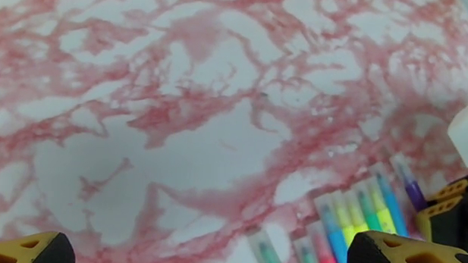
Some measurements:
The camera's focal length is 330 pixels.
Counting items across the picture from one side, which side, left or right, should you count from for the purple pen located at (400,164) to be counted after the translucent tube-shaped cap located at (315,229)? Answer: left
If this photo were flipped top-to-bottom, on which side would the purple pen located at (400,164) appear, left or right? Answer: right
